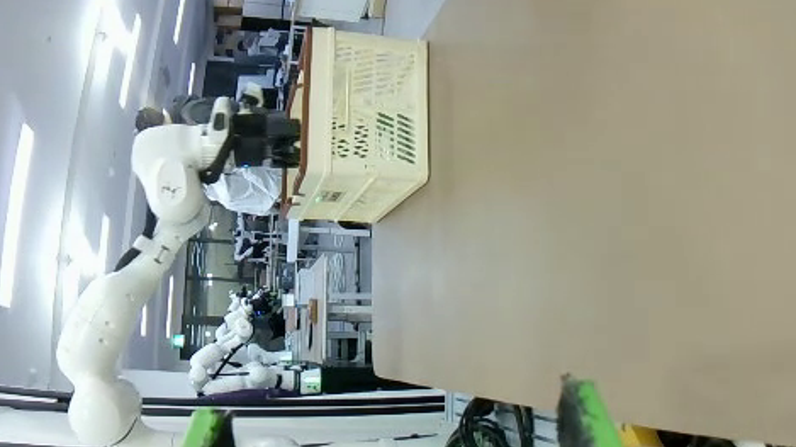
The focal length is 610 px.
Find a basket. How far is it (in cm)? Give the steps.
Location: (360, 89)
Opposite edges: (303, 123), (426, 133)
Size in pixels = √((426 − 303)² + (133 − 123)²) = 123 px
Actual size ≈ 19.8 cm
Distance = focal length × actual size / size in pixels = 610 × 19.8 / 123 = 98.2 cm
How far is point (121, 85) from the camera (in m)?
5.28
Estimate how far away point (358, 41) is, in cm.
95.2
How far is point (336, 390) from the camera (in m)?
3.25
